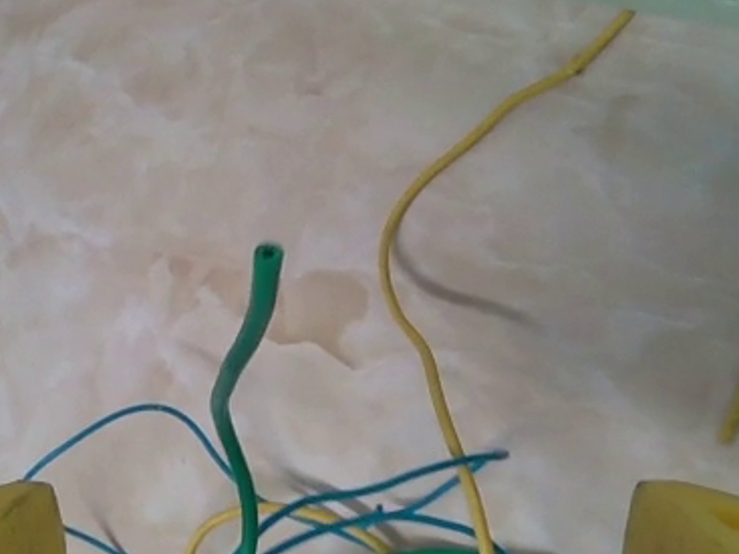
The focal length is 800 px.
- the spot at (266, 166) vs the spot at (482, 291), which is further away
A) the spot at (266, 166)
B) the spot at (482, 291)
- A
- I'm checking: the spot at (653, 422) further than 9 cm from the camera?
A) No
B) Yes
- B
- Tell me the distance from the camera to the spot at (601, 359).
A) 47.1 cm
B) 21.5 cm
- B
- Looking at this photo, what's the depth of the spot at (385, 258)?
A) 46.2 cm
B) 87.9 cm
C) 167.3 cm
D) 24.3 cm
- D
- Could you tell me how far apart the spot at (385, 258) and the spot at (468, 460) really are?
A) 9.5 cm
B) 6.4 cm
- B
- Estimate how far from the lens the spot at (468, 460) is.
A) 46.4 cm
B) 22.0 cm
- B
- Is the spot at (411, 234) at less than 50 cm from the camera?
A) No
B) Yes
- B
